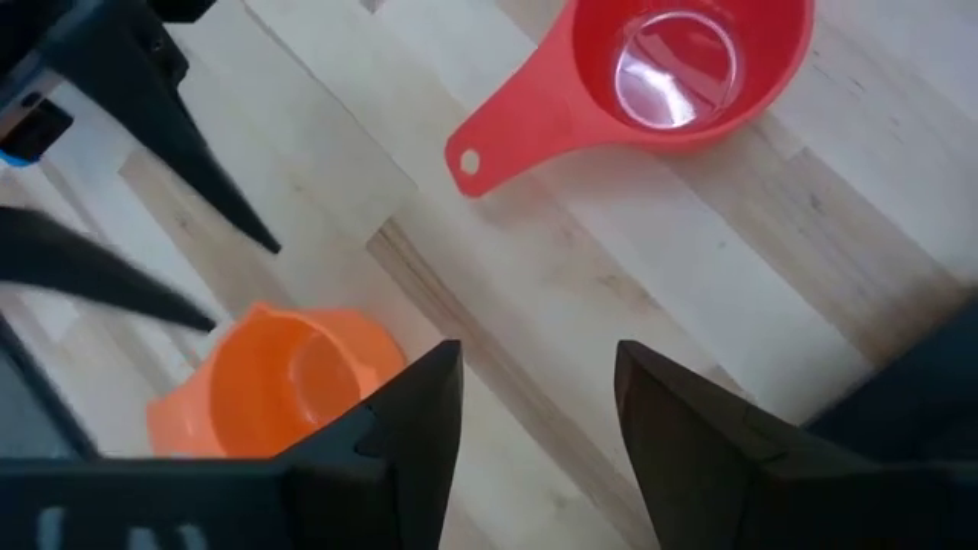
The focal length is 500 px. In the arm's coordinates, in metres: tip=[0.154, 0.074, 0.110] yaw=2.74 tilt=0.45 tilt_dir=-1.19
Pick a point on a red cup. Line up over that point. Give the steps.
Red cup: at (650, 74)
Where the gripper would land: (607, 308)
Gap right in the image ≈ 0.018 m
Gap up in the image ≈ 0.102 m
Image right, in the arm's axes = (cos(yaw), sin(yaw)) = (cos(2.74), sin(2.74)) = (-0.920, 0.391)
Image up, in the arm's axes = (-sin(yaw), cos(yaw)) = (-0.391, -0.920)
Move = gap right × image right + gap up × image up = 0.018 × (-0.920, 0.391) + 0.102 × (-0.391, -0.920) = (-0.056, -0.087) m
Goal = tip + move = (0.154, 0.074) + (-0.056, -0.087) = (0.098, -0.013) m
Distance to move = √((-0.056)² + (-0.087)²) = 0.103 m
Lined up already (within 0.02 m)? 0.103 ≥ 0.02, so no
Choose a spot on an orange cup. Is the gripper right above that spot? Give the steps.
Orange cup: at (297, 365)
Where the gripper would land: (607, 308)
Gap right in the image ≈ -0.161 m
Gap up in the image ≈ -0.036 m
Image right, in the arm's axes = (cos(yaw), sin(yaw)) = (cos(2.74), sin(2.74)) = (-0.920, 0.391)
Image up, in the arm's axes = (-sin(yaw), cos(yaw)) = (-0.391, -0.920)
Move = gap right × image right + gap up × image up = -0.161 × (-0.920, 0.391) + (-0.036) × (-0.391, -0.920) = (0.162, -0.030) m
Goal = tip + move = (0.154, 0.074) + (0.162, -0.030) = (0.316, 0.044) m
Distance to move = √(0.162² + (-0.030)²) = 0.165 m
Lined up (within 0.02 m)? 0.165 ≥ 0.02, so no
